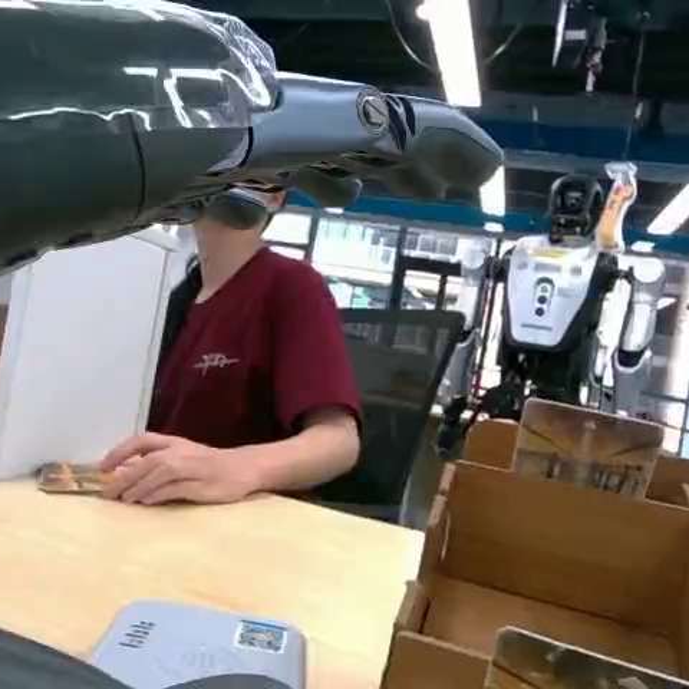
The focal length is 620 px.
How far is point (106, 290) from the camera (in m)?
0.568
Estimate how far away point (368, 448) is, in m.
0.995
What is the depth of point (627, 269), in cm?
187.2
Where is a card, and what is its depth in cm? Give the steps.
Pixel: (589, 448)
Endpoints: (517, 435), (655, 461)
Span in the image = sqrt((655 - 517)^2 + (461 - 435)^2) = 140 px
Actual span: about 5.3 cm
Distance = focal length * actual span / span in the image = 620 * 5.3 / 140 = 23.5 cm
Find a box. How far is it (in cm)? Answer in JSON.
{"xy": [630, 549], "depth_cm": 23.8}
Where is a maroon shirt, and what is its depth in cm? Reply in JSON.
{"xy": [254, 369], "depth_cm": 82.9}
